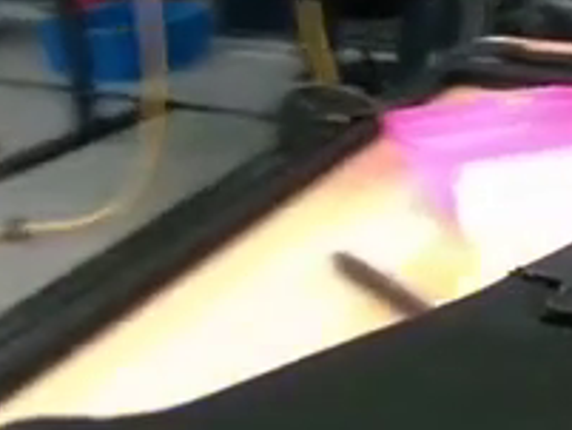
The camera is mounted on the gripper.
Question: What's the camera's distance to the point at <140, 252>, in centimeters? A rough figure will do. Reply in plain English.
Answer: 53 centimetres.

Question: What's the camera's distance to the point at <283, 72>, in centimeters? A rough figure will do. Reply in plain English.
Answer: 357 centimetres.

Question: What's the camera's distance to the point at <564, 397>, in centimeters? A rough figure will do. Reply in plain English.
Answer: 6 centimetres.

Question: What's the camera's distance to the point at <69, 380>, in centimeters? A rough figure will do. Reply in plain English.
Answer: 43 centimetres.

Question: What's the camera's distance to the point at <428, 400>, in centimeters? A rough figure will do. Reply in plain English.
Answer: 6 centimetres.

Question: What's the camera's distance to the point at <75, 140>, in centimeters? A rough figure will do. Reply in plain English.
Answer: 305 centimetres.

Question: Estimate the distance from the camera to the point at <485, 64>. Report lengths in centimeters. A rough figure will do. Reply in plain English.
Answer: About 81 centimetres from the camera.

